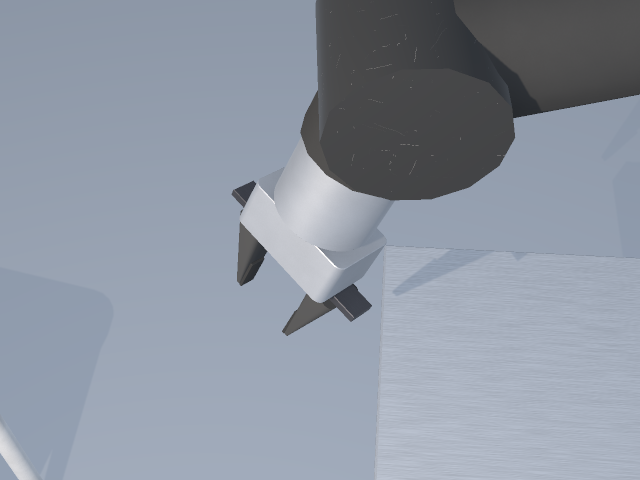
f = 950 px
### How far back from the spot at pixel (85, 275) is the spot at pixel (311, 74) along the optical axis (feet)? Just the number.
1.0

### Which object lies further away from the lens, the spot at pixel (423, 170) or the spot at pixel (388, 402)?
spot at pixel (388, 402)

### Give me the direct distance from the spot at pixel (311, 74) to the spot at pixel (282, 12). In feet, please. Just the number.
0.7

